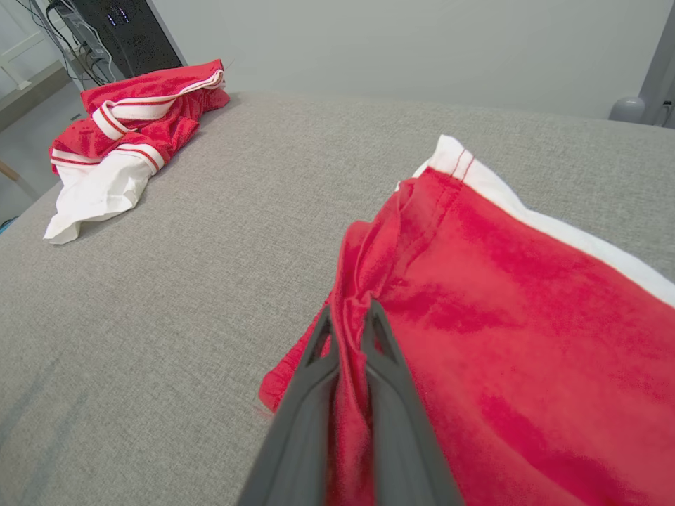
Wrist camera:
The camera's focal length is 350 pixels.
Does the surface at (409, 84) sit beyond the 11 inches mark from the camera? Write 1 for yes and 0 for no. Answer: 1
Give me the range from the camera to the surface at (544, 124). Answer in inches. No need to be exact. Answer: That's 11 inches.
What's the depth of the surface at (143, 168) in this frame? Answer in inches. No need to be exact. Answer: Close to 14 inches.
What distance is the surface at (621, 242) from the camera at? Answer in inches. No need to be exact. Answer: About 7 inches from the camera.
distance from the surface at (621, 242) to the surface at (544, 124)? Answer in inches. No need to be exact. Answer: Looks like 6 inches.
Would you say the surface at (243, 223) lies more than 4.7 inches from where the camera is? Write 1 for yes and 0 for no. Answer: 1
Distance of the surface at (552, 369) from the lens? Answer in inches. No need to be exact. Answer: Around 5 inches.
